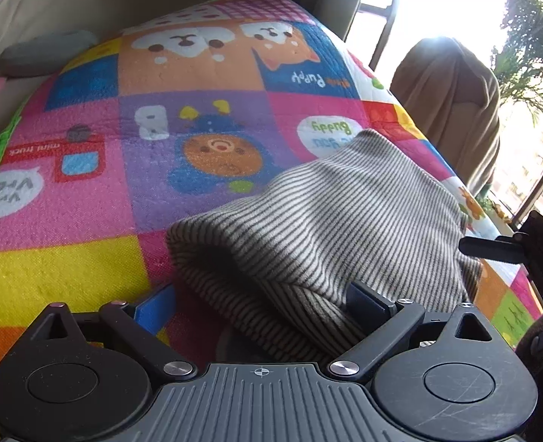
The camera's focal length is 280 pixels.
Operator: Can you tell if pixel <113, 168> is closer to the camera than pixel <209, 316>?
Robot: no
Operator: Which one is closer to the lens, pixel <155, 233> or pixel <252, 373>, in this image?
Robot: pixel <252, 373>
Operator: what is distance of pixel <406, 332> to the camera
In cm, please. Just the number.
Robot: 7.9
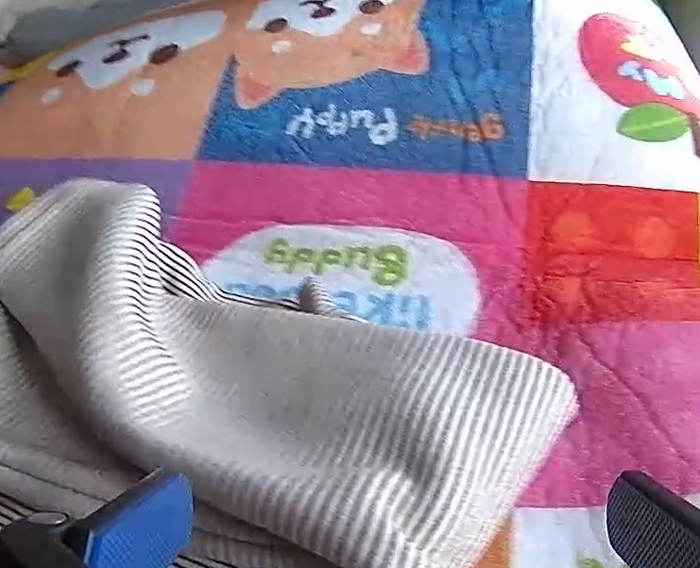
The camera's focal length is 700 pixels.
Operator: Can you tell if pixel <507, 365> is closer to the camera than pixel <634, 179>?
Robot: yes
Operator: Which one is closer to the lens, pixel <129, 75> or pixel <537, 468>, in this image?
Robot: pixel <537, 468>
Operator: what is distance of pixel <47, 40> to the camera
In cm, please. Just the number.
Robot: 90.0
